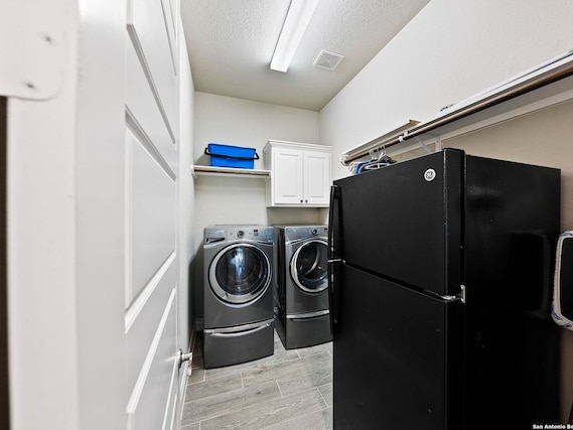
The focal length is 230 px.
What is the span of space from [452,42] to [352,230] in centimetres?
141

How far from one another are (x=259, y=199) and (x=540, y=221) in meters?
2.64

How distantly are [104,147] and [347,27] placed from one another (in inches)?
88.2

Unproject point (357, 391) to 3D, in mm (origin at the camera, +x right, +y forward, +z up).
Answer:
(375, 1182, -907)

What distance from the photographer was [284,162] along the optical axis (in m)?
2.77

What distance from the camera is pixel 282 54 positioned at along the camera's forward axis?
211cm

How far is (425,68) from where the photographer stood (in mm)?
1658

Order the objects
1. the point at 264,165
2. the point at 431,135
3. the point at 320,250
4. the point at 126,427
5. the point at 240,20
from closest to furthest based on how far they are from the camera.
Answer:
1. the point at 126,427
2. the point at 431,135
3. the point at 240,20
4. the point at 320,250
5. the point at 264,165

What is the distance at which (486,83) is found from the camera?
128 centimetres

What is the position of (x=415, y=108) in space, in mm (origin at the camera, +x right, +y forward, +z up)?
(1005, 1752, 824)

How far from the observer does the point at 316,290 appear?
8.14ft

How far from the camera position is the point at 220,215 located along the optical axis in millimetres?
3009

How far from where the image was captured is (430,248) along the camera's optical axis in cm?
81

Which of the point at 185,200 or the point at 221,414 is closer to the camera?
the point at 221,414

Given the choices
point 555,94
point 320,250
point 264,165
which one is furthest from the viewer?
point 264,165

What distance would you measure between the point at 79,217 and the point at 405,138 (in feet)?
5.81

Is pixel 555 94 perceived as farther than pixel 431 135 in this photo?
No

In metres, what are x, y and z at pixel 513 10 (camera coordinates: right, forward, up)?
(1.17, 1.14, 1.05)

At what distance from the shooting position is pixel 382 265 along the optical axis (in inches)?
40.4

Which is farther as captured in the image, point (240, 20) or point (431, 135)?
point (240, 20)

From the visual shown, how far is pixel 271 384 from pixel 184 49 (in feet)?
9.39

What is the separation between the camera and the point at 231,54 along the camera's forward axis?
87.4 inches

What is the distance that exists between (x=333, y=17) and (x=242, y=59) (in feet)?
3.07
